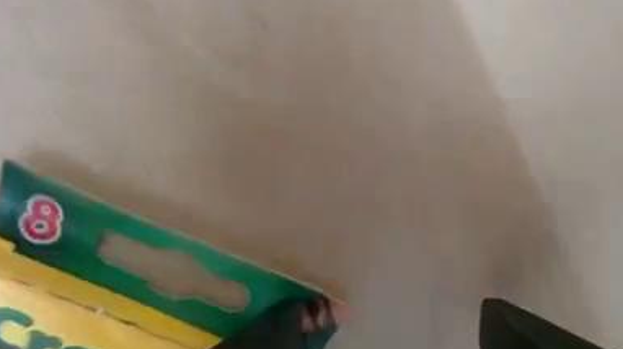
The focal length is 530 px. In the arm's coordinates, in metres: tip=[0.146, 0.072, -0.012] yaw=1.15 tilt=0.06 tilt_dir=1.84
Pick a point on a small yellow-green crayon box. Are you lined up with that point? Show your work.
Small yellow-green crayon box: pixel (72, 348)
Going straight down, the gripper lands at: (395, 314)
Offset right in the image ~ -0.063 m
Offset up in the image ~ 0.000 m
Image right, in the arm's axes = (cos(yaw), sin(yaw)) = (cos(1.15), sin(1.15)) = (0.408, 0.913)
Image up, in the arm's axes = (-sin(yaw), cos(yaw)) = (-0.913, 0.408)
Move = offset right * image right + offset up * image up = -0.063 * (0.408, 0.913) + 0.000 * (-0.913, 0.408) = (-0.026, -0.058) m
Goal = tip + move = (0.146, 0.072) + (-0.026, -0.058) = (0.120, 0.014) m
Length of the move = sqrt((-0.026)**2 + (-0.058)**2) = 0.064 m
Lined up (within 0.02 m)? 0.064 >= 0.02, so no
